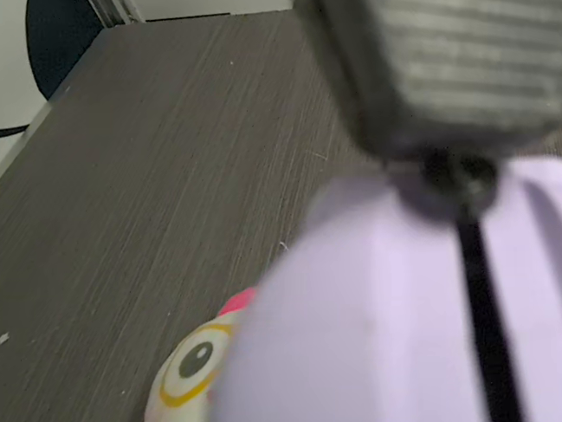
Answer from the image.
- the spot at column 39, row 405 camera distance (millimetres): 500
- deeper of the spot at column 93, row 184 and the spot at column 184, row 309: spot at column 93, row 184
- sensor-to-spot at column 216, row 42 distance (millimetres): 734
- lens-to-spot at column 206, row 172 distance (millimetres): 594
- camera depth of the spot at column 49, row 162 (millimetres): 680
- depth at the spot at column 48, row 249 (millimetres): 599
